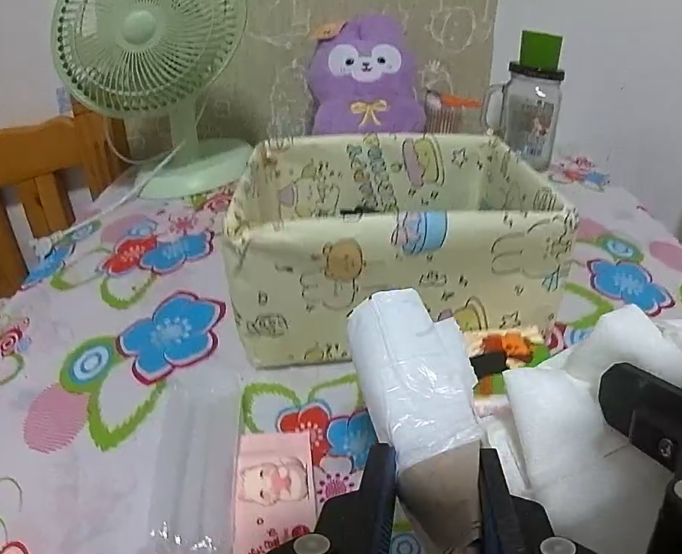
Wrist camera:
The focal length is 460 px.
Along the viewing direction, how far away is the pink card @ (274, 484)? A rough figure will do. 21 cm
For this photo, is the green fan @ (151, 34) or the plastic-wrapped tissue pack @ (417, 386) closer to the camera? The plastic-wrapped tissue pack
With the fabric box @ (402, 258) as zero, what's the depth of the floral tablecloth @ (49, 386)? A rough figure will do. 5 cm
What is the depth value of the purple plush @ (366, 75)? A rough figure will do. 54 cm
